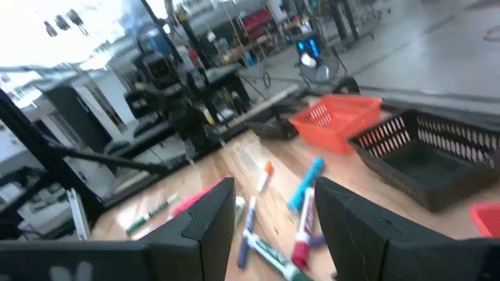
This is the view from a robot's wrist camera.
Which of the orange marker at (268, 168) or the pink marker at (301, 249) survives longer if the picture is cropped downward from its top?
the pink marker

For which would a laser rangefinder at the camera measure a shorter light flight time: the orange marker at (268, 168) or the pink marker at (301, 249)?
the pink marker

